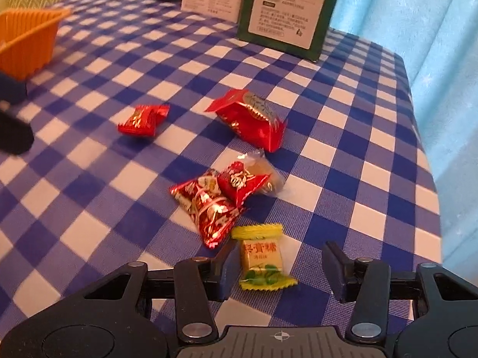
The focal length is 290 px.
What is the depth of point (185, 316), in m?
0.062
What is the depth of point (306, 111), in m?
0.287
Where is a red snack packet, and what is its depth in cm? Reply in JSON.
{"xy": [246, 113], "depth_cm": 22.5}
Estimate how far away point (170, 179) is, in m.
0.195
